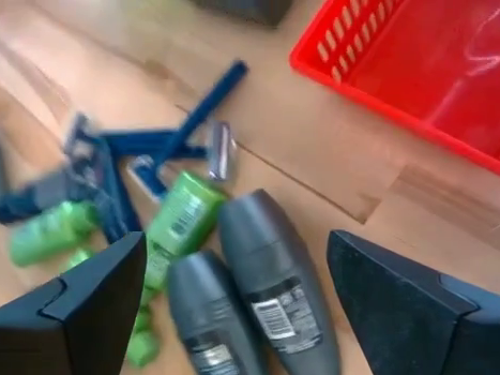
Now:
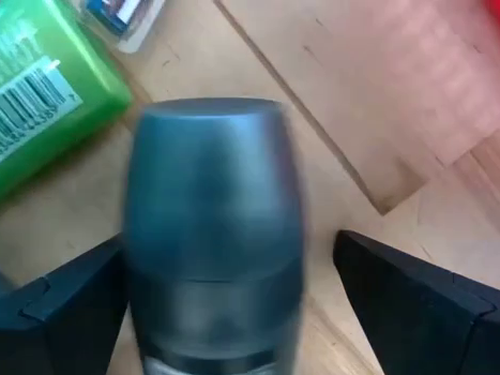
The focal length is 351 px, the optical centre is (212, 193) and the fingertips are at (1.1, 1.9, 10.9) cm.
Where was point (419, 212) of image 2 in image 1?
[382, 217]
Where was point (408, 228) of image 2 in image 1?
[380, 227]
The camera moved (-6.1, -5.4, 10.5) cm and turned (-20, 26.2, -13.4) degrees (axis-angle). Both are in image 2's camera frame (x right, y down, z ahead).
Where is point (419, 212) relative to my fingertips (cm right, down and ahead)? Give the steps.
In image 1: (382, 217)
Lens distortion: small
Without the rotation = (382, 217) rotated by (20, -26.2, 13.4) degrees = (216, 113)
Disparity in x = 216 − 419 = -203 px
Pixels from centre = 216 − 212 = 4 px
Depth = (focal length × move right − pixels from centre × move ahead) ÷ disparity = (351 × (-6.1) − 4 × 10.5) ÷ (-203) = (-2141.1 − 42) ÷ (-203) = -2183.1 ÷ (-203) = 10.8 cm
Right of the camera = (x − centre x) × depth ÷ focal length = (419 − 212) × 10.8 ÷ 351 = 6.4 cm
Down from the camera = (y − centre y) × depth ÷ focal length = (212 − 193) × 10.8 ÷ 351 = 0.6 cm
From the fingertips = (right, down, depth) − fingertips = (6.4, 0.6, 10.8) − (1.1, 1.9, 10.9) = (5.3, -1.3, -0.1) cm
Between the fingers? no
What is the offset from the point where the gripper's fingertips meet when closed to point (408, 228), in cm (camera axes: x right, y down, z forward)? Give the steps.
In image 1: (380, 227)
Lens distortion: small
Without the rotation = (380, 227) rotated by (20, -26.2, 13.4) degrees = (212, 121)
Disparity in x = 212 − 408 = -196 px
Pixels from centre = 212 − 212 = 0 px
Depth = (focal length × move right − pixels from centre × move ahead) ÷ disparity = (351 × (-6.1) − 0 × 10.5) ÷ (-196) = (-2141.1 − 0) ÷ (-196) = -2141.1 ÷ (-196) = 10.9 cm
Right of the camera = (x − centre x) × depth ÷ focal length = (408 − 212) × 10.9 ÷ 351 = 6.1 cm
Down from the camera = (y − centre y) × depth ÷ focal length = (228 − 193) × 10.9 ÷ 351 = 1.1 cm
From the fingertips = (right, down, depth) − fingertips = (6.1, 1.1, 10.9) − (1.1, 1.9, 10.9) = (5.0, -0.8, 0.0) cm
Between the fingers? no
